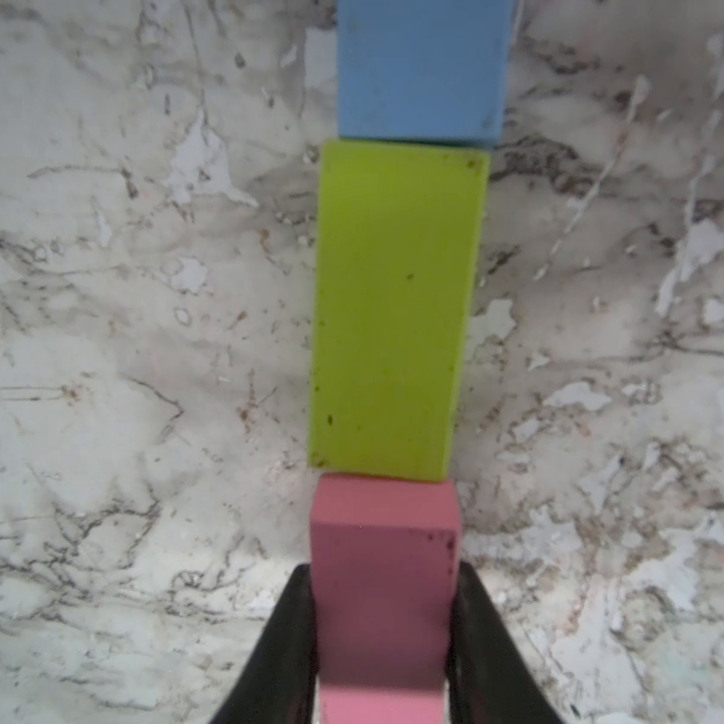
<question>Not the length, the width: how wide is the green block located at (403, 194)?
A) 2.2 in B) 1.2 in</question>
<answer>B</answer>
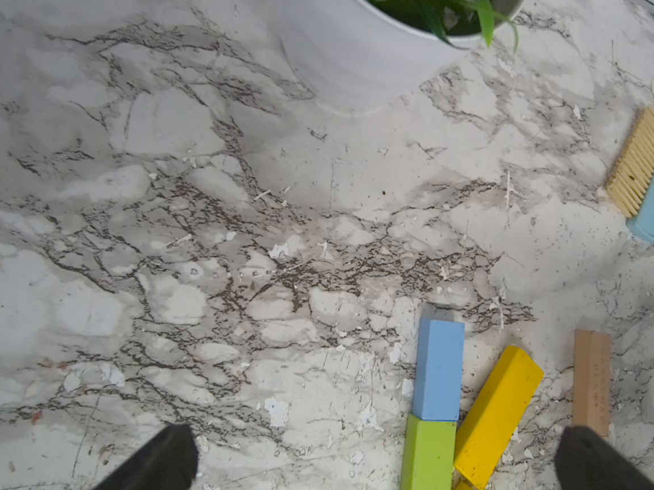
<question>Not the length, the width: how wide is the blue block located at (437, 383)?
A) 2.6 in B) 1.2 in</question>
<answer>B</answer>
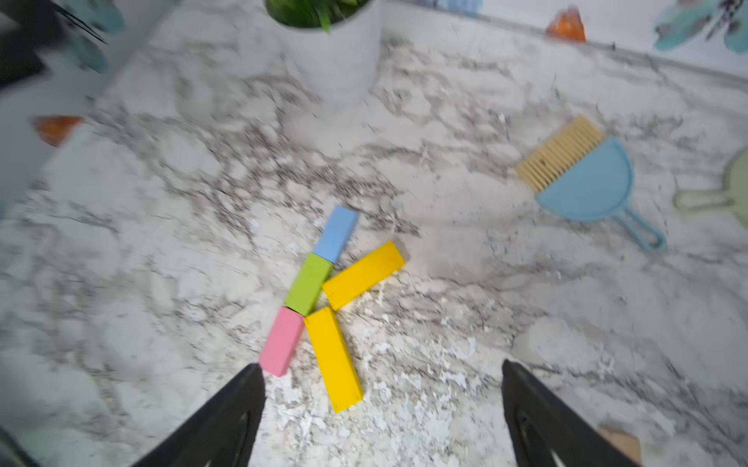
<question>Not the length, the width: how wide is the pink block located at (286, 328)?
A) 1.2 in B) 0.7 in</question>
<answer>A</answer>
